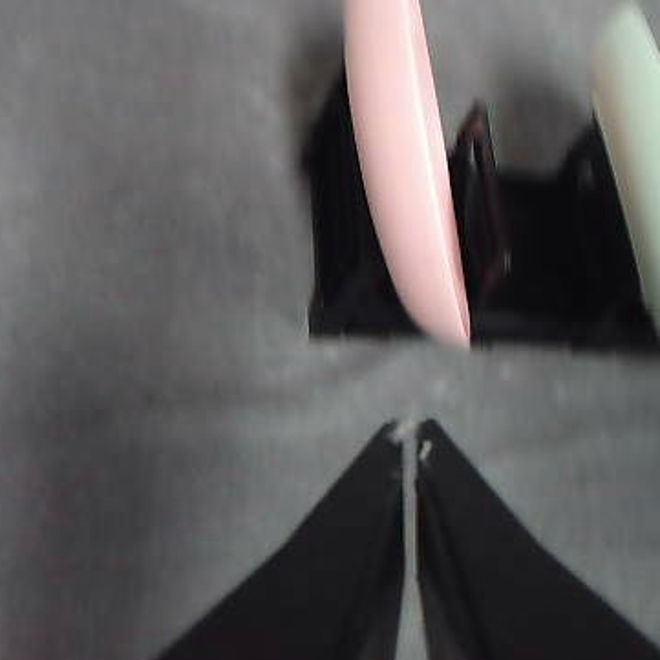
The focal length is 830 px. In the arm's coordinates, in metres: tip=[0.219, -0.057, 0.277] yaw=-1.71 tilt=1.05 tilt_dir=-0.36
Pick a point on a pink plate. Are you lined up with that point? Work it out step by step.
Pink plate: pixel (404, 128)
Going straight down, the gripper lands: below the picture
Offset right in the picture ~ 0.030 m
Offset up in the picture ~ 0.165 m
Picture right, in the arm's axes = (cos(yaw), sin(yaw)) = (cos(-1.71), sin(-1.71)) = (-0.139, -0.990)
Picture up, in the arm's axes = (-sin(yaw), cos(yaw)) = (0.990, -0.139)
Move = offset right * picture right + offset up * picture up = 0.030 * (-0.139, -0.990) + 0.165 * (0.990, -0.139) = (0.159, -0.053) m
Goal = tip + move = (0.219, -0.057) + (0.159, -0.053) = (0.378, -0.110) m
Distance to move = sqrt(0.159**2 + (-0.053)**2) = 0.168 m
Lined up (within 0.02 m)? 0.168 >= 0.02, so no
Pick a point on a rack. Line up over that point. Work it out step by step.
Rack: pixel (543, 249)
Going straight down, the gripper lands: below the picture
Offset right in the picture ~ 0.173 m
Offset up in the picture ~ 0.251 m
Picture right, in the arm's axes = (cos(yaw), sin(yaw)) = (cos(-1.71), sin(-1.71)) = (-0.139, -0.990)
Picture up, in the arm's axes = (-sin(yaw), cos(yaw)) = (0.990, -0.139)
Move = offset right * picture right + offset up * picture up = 0.173 * (-0.139, -0.990) + 0.251 * (0.990, -0.139) = (0.224, -0.206) m
Goal = tip + move = (0.219, -0.057) + (0.224, -0.206) = (0.443, -0.263) m
Distance to move = sqrt(0.224**2 + (-0.206)**2) = 0.304 m
Lined up before moving (within 0.02 m)? 0.304 >= 0.02, so no
